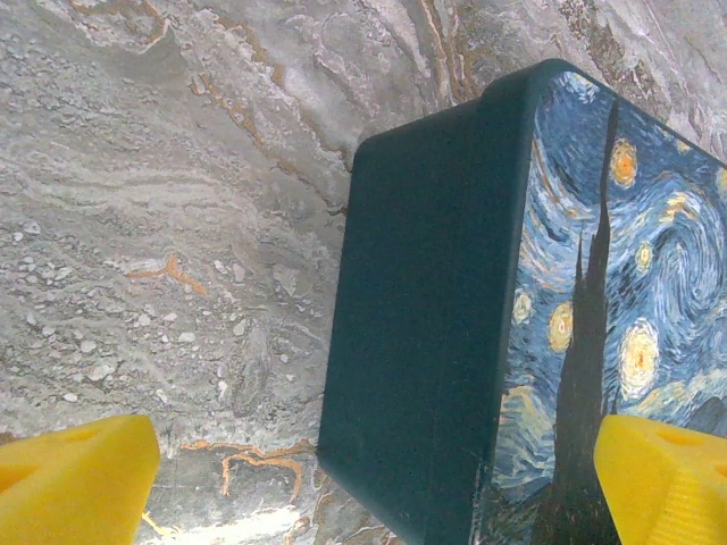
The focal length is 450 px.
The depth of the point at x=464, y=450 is 0.094 m.
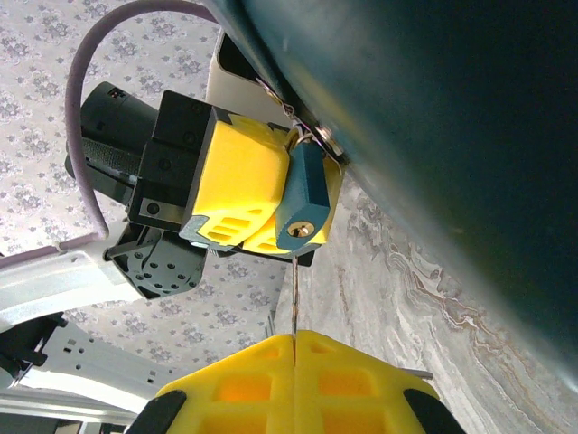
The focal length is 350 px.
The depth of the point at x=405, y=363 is 0.247 m.
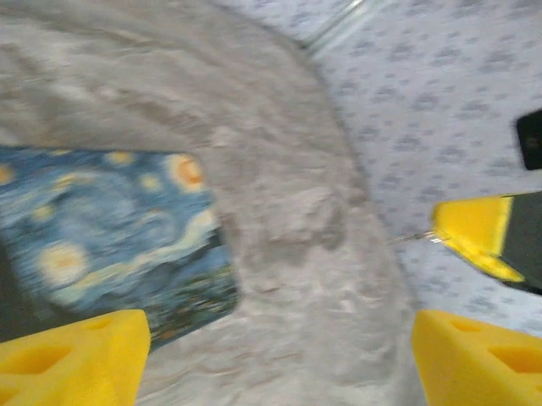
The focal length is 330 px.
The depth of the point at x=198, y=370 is 0.284 m.
